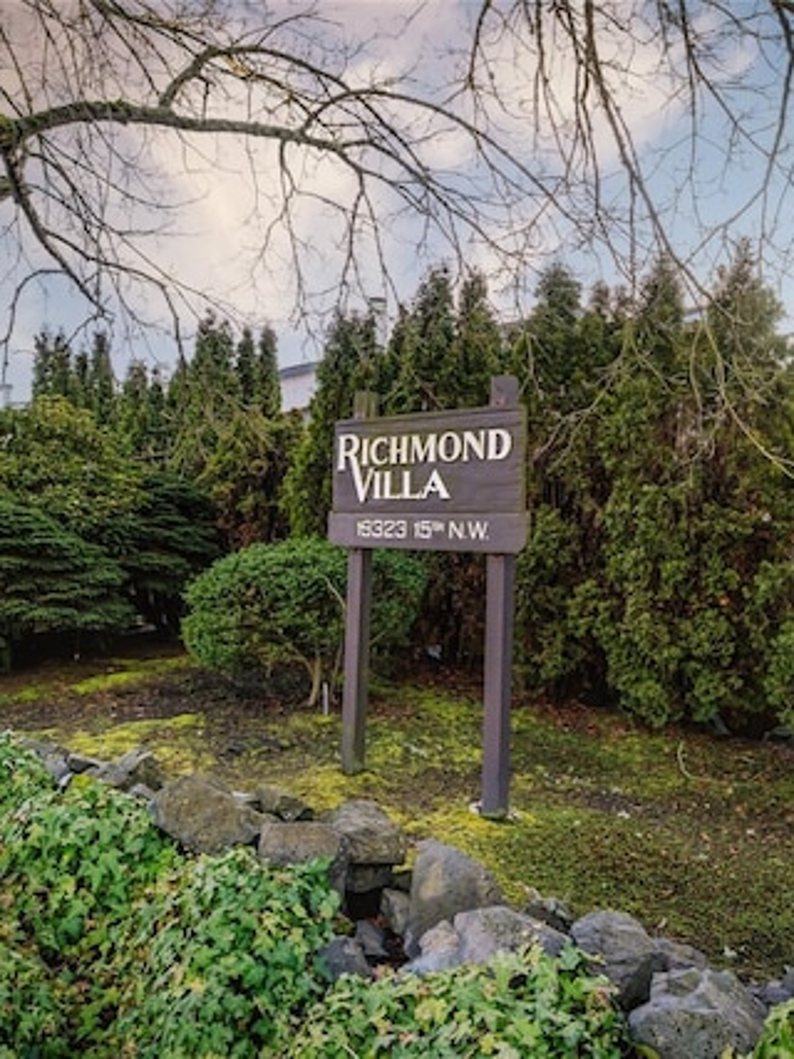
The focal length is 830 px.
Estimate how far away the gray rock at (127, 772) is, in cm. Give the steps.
Opposite edges: (89, 771), (162, 772)
Real span ~ 26.3 cm
Span in the image = sqrt((162 - 89)**2 + (772 - 771)**2) = 73 px
Depth = focal length * real span / span in the image = 830 * 26.3 / 73 = 299.0 cm
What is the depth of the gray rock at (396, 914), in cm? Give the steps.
Opposite edges: (396, 889), (394, 935)
Real span ~ 12.5 cm
Span in the image = sqrt((396 - 394)**2 + (935 - 889)**2) = 46 px
Depth = focal length * real span / span in the image = 830 * 12.5 / 46 = 225.5 cm
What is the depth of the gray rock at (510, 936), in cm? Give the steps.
Opposite edges: (458, 947), (567, 937)
Real span ~ 23.5 cm
Span in the image = sqrt((567 - 458)**2 + (947 - 937)**2) = 109 px
Depth = focal length * real span / span in the image = 830 * 23.5 / 109 = 178.9 cm
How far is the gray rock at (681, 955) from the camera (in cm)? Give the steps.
Opposite edges: (653, 936), (710, 965)
Real span ~ 15.1 cm
Span in the image = sqrt((710 - 653)**2 + (965 - 936)**2) = 64 px
Depth = focal length * real span / span in the image = 830 * 15.1 / 64 = 195.8 cm
